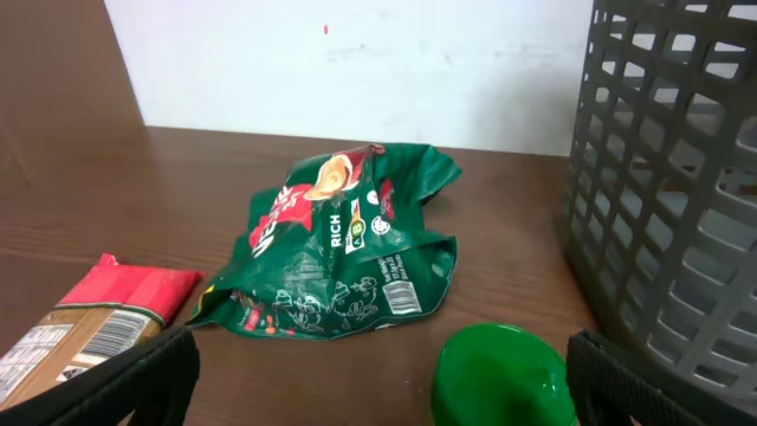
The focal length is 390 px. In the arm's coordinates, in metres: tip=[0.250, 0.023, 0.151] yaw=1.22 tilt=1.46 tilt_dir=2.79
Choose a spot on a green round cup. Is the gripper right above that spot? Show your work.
Green round cup: at (500, 386)
Going straight down, the gripper lands: below the picture
Error right in the picture ≈ 0.058 m
Error up in the picture ≈ 0.047 m
Picture right, in the arm's axes = (cos(yaw), sin(yaw)) = (cos(1.22), sin(1.22)) = (0.344, 0.939)
Picture up, in the arm's axes = (-sin(yaw), cos(yaw)) = (-0.939, 0.344)
Move = error right · picture right + error up · picture up = 0.058 · (0.344, 0.939) + 0.047 · (-0.939, 0.344) = (-0.024, 0.071) m
Target = tip + move = (0.250, 0.023) + (-0.024, 0.071) = (0.226, 0.094) m
Length of the move = √((-0.024)² + 0.071²) = 0.075 m
Lined up (within 0.02 m)? 0.075 ≥ 0.02, so no
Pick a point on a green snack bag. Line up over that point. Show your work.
Green snack bag: at (337, 271)
Going straight down, the gripper lands: below the picture
Error right in the picture ≈ -0.029 m
Error up in the picture ≈ 0.146 m
Picture right, in the arm's axes = (cos(yaw), sin(yaw)) = (cos(1.22), sin(1.22)) = (0.344, 0.939)
Picture up, in the arm's axes = (-sin(yaw), cos(yaw)) = (-0.939, 0.344)
Move = error right · picture right + error up · picture up = -0.029 · (0.344, 0.939) + 0.146 · (-0.939, 0.344) = (-0.147, 0.023) m
Target = tip + move = (0.250, 0.023) + (-0.147, 0.023) = (0.103, 0.046) m
Length of the move = √((-0.147)² + 0.023²) = 0.149 m
Already lined up (within 0.02 m)? 0.149 ≥ 0.02, so no
